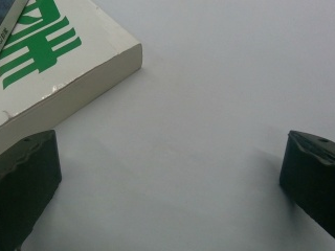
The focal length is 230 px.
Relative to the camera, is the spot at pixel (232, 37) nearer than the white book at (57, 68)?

No.

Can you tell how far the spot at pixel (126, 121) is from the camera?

I'd say 10.6 centimetres.

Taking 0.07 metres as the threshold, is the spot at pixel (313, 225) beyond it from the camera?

Yes.

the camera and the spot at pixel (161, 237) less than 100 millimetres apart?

Yes.

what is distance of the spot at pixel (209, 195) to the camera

I'd estimate 9.4 centimetres.

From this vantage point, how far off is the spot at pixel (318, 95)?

About 12.1 centimetres.

